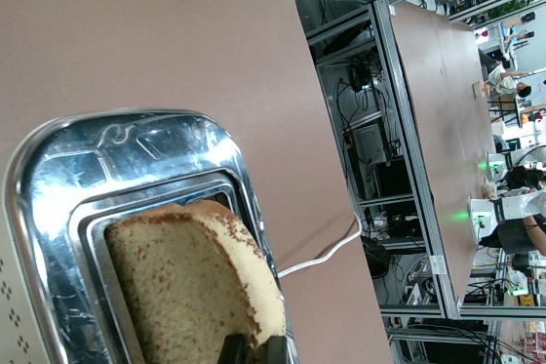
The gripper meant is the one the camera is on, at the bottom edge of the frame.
Q: how far are the fingertips from the toaster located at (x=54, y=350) (mm)? Answer in JSON. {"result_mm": 84}
Q: how far are the fingertips from the bread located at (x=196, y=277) (mm)? Answer in JSON. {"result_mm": 42}
